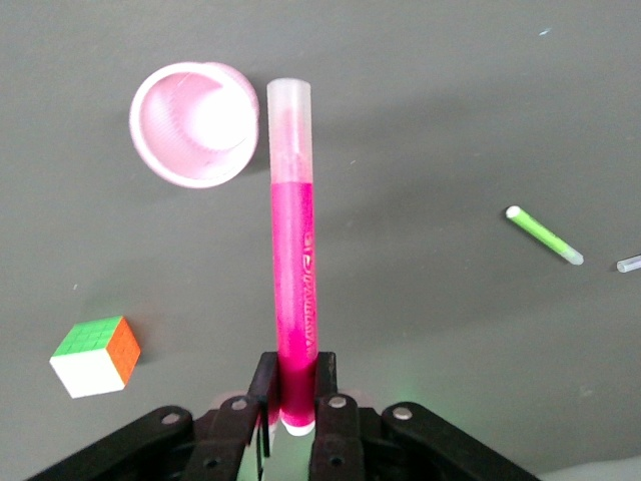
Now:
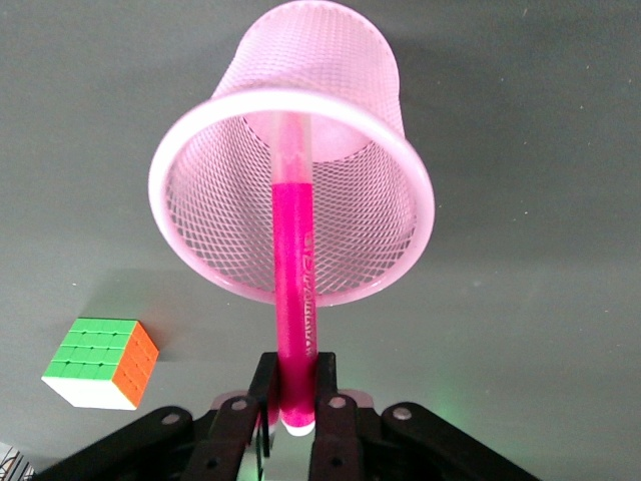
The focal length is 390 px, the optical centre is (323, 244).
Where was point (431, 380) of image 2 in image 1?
[358, 329]
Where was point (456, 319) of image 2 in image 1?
[348, 257]
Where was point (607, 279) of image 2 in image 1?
[424, 198]
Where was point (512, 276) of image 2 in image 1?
[367, 209]
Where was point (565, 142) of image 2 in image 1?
[349, 111]
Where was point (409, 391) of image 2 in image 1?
[347, 348]
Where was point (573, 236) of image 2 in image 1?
[387, 171]
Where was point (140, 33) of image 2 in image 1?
[119, 92]
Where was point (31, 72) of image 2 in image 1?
[60, 123]
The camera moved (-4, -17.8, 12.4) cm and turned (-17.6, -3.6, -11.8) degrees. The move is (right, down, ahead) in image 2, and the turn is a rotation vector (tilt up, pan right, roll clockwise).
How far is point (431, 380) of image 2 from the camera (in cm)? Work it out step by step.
Same point in image 1: (358, 329)
Lens distortion: small
With the camera's turn undone = (358, 329) rotated by (17.6, 3.6, 11.8) degrees = (376, 217)
Shift in y = 217 - 380 = -163 px
Pixels from centre = 217 - 244 = -27 px
Depth = (focal length × move down - pixels from centre × move ahead) / shift = (390 × (-17.8) - (-27) × 12.4) / (-163) = (-6942 - (-334.8)) / (-163) = -6607.2 / (-163) = 40.5 cm
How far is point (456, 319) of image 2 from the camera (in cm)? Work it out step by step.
Same point in image 1: (348, 257)
Lens distortion: small
With the camera's turn undone = (348, 257) rotated by (17.6, 3.6, 11.8) degrees = (384, 143)
Shift in y = 143 - 319 = -176 px
Pixels from centre = 143 - 244 = -101 px
Depth = (focal length × move down - pixels from centre × move ahead) / shift = (390 × (-17.8) - (-101) × 12.4) / (-176) = (-6942 - (-1252.4)) / (-176) = -5689.6 / (-176) = 32.3 cm
